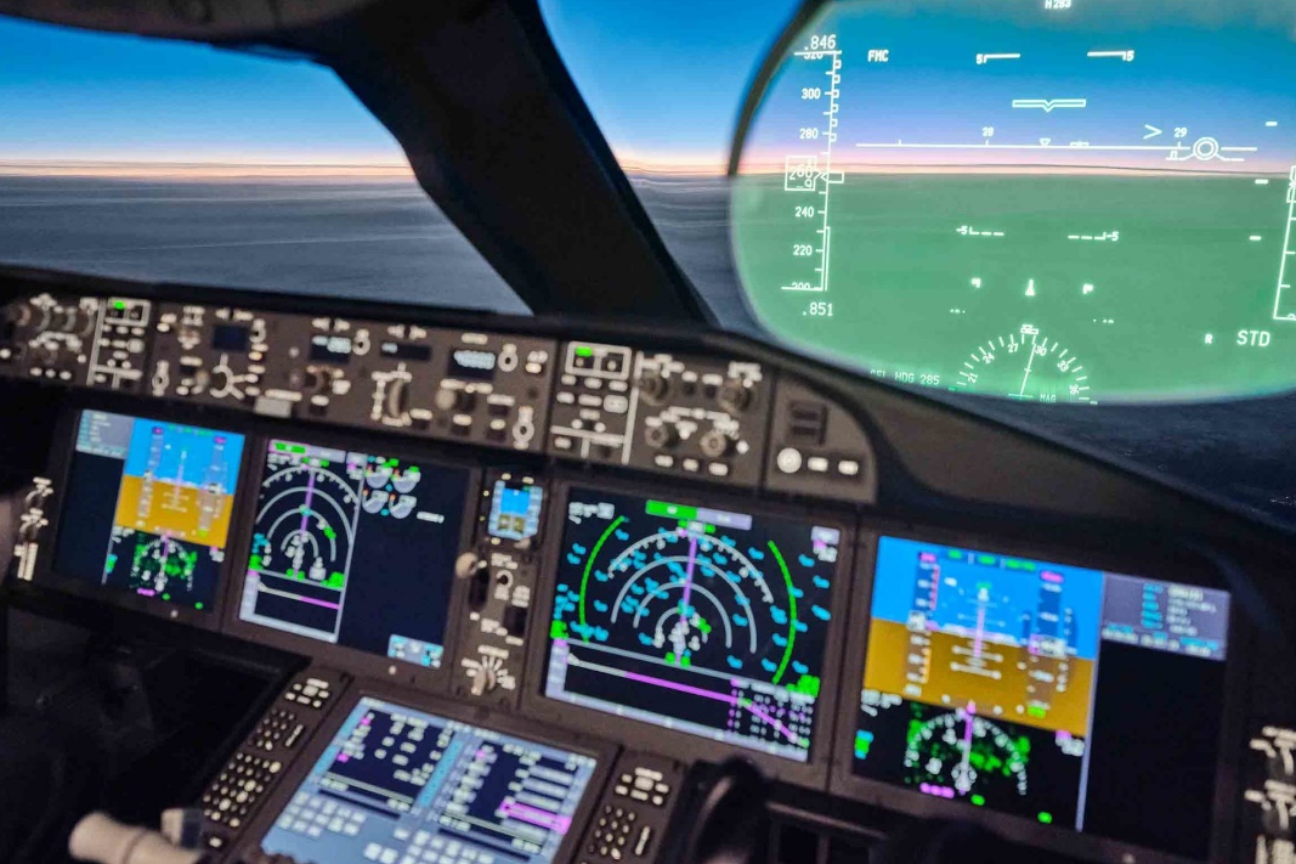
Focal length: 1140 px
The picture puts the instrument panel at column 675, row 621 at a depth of 106.8 cm.
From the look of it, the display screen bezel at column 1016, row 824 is 94.8 cm from the camera.
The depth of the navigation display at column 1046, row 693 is 95.8 cm.
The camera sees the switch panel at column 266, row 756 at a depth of 108.8 cm.
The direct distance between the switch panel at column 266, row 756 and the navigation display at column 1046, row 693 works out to 72.1 cm.
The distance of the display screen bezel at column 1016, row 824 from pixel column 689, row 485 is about 41.0 cm.
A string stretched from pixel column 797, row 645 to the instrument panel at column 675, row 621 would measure 11.8 cm.
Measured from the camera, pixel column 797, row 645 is 103.0 cm away.
